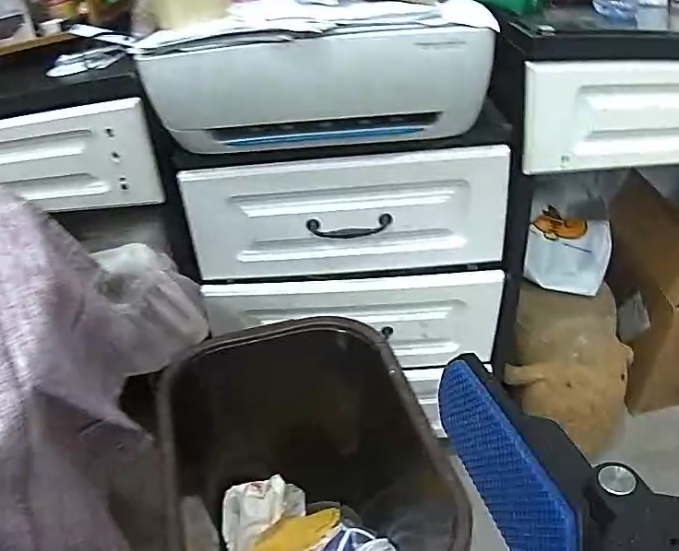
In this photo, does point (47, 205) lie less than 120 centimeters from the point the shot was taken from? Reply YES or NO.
YES
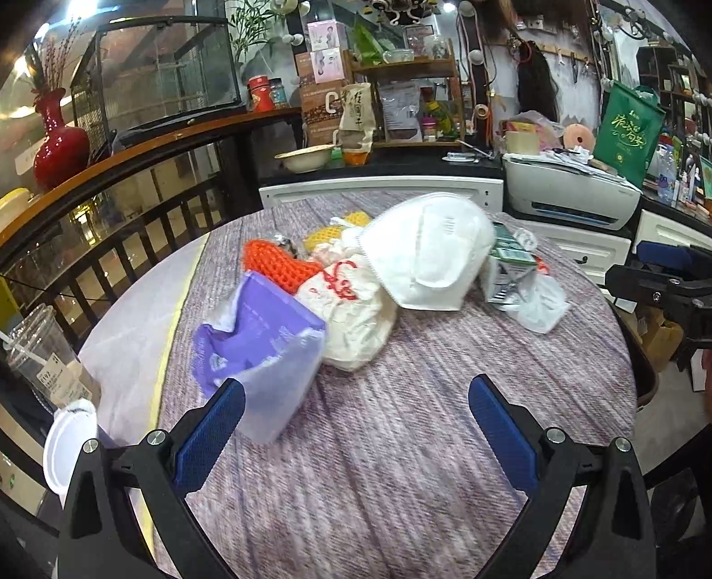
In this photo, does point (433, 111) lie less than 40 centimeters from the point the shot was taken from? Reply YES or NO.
NO
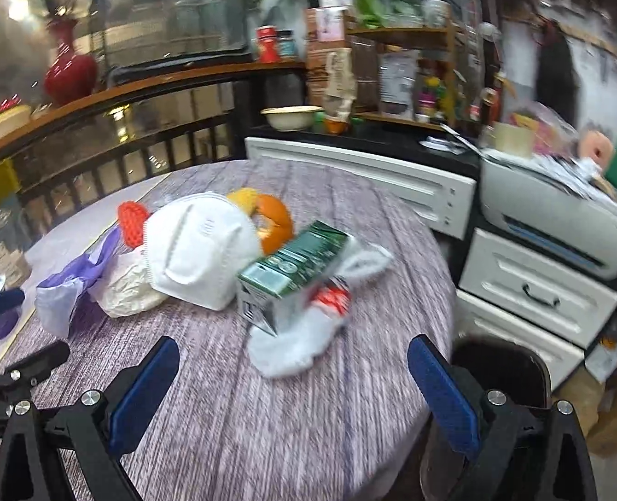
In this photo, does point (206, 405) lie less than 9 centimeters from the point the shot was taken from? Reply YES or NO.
NO
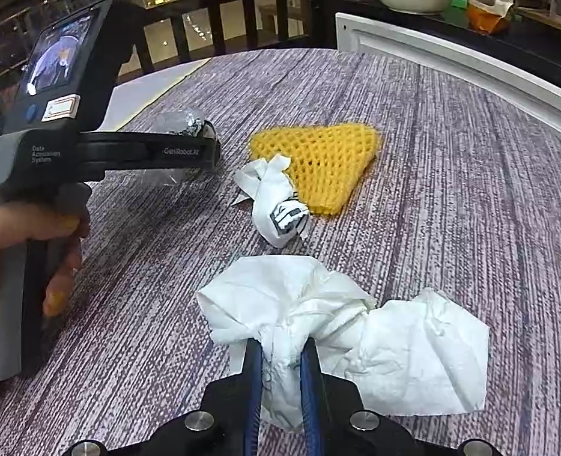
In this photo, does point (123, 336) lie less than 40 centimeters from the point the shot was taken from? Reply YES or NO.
YES
